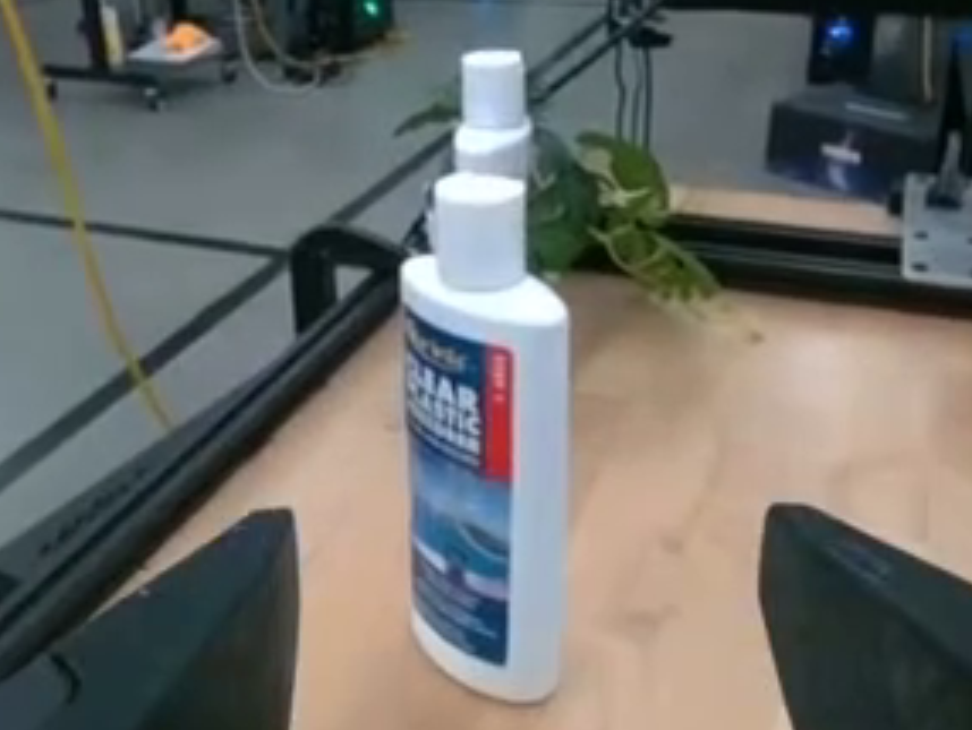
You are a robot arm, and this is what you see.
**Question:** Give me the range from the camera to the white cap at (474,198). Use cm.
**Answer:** 31.9 centimeters

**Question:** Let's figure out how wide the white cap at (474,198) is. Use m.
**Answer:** 0.027 meters

